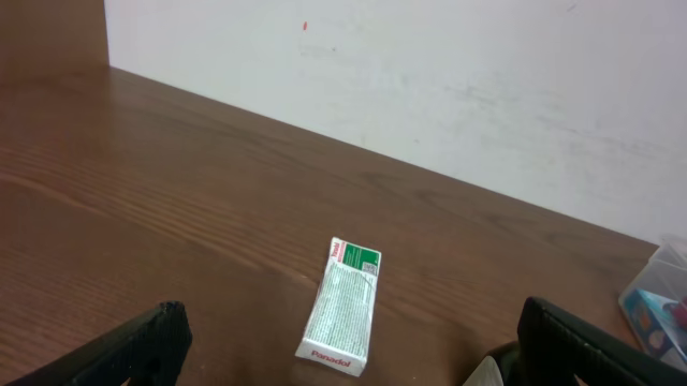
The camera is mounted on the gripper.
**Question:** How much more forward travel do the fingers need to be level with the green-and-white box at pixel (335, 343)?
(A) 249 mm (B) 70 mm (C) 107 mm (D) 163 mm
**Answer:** (C)

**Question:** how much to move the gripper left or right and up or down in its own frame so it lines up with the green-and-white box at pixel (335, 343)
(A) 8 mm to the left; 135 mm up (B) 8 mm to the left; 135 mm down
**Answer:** (B)

